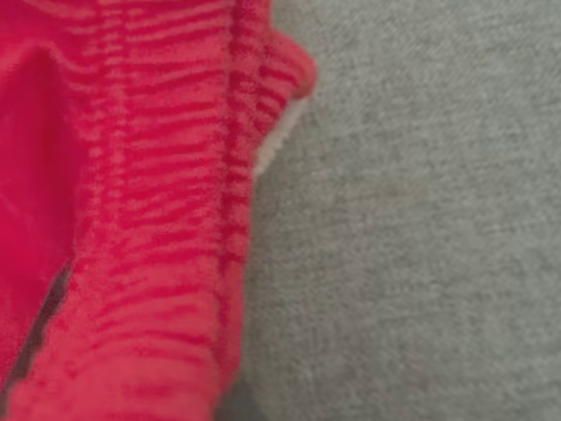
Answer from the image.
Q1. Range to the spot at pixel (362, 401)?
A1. About 0.088 m.

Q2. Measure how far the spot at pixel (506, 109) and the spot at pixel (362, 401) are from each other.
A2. About 0.049 m.

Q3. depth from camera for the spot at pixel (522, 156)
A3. About 0.104 m.

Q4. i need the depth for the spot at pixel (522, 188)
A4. About 0.102 m.

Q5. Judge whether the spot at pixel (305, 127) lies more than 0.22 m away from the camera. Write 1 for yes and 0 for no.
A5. 0

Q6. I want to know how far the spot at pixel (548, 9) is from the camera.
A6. About 0.118 m.

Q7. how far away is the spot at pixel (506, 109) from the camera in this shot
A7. About 0.109 m.

